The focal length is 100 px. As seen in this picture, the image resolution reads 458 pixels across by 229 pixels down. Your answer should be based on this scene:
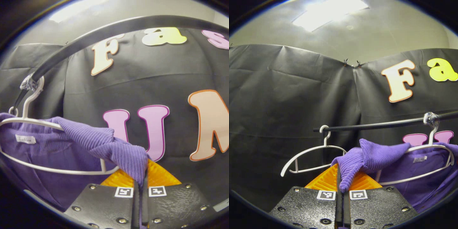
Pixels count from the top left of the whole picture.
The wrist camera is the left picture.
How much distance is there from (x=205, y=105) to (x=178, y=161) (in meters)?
0.288

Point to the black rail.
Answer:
(113, 32)

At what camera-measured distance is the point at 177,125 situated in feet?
1.074

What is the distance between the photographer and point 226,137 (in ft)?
0.643

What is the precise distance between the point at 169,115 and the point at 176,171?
0.301m

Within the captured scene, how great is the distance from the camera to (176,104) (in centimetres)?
32.5

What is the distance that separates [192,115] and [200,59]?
0.297m

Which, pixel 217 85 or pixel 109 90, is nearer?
pixel 217 85

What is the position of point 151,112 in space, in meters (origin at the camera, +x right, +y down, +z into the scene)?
(0.146, -0.010, 0.383)

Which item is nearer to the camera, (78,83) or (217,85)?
(217,85)

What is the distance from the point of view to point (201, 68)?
0.255 metres

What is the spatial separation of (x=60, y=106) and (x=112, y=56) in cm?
48.6

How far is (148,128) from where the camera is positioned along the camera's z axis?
395 mm

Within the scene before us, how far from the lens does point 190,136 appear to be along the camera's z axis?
0.297 metres

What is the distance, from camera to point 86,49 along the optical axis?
0.683 m

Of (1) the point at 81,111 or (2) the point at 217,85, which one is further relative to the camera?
(1) the point at 81,111

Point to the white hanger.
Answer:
[31,120]

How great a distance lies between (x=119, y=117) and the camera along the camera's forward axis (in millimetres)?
476

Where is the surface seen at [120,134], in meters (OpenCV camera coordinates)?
(0.026, 0.111, 0.485)
